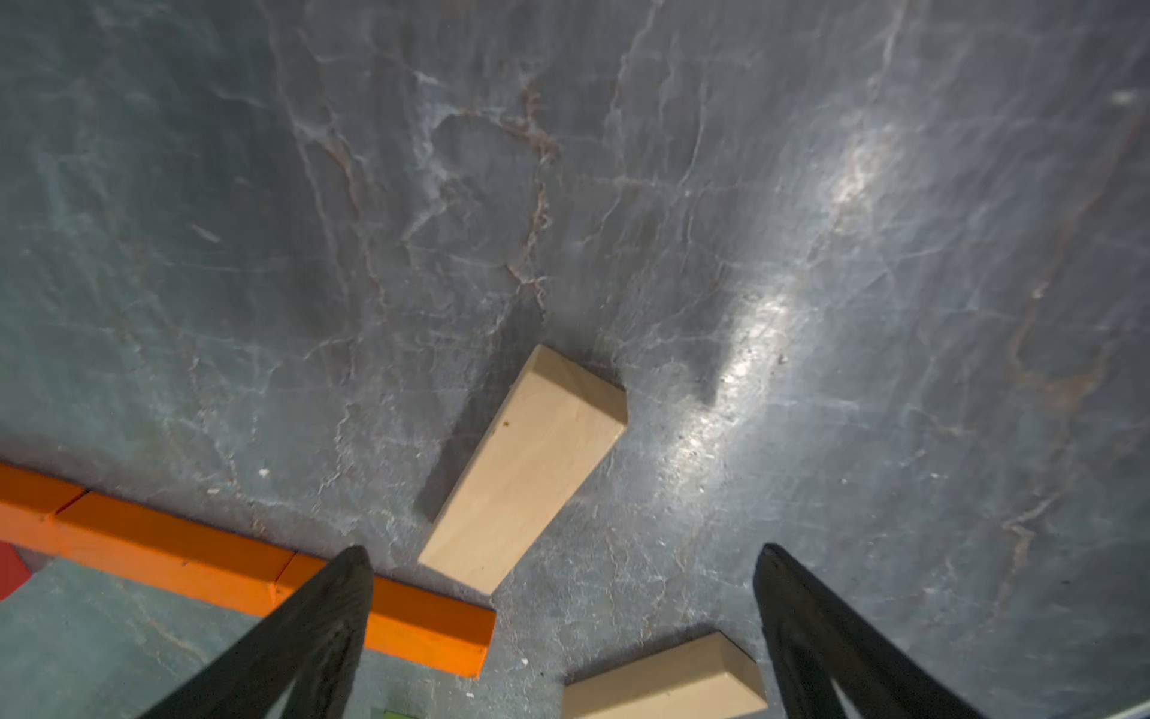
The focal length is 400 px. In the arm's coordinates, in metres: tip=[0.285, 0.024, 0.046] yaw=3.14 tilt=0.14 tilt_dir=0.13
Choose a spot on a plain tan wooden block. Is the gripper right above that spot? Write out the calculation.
Plain tan wooden block: at (560, 420)
Spot straight below the gripper: (580, 490)
Offset right in the picture ≈ -0.006 m
Offset up in the picture ≈ 0.024 m
Picture right, in the arm's axes = (cos(yaw), sin(yaw)) = (cos(3.14), sin(3.14)) = (-1.000, 0.002)
Picture up, in the arm's axes = (-sin(yaw), cos(yaw)) = (-0.002, -1.000)
Move = offset right × picture right + offset up × picture up = -0.006 × (-1.000, 0.002) + 0.024 × (-0.002, -1.000) = (0.006, -0.024) m
Target = tip + move = (0.285, 0.024) + (0.006, -0.024) = (0.291, 0.000) m
Distance to move = √(0.006² + (-0.024)²) = 0.025 m
Lined up (within 0.02 m)? 0.025 ≥ 0.02, so no
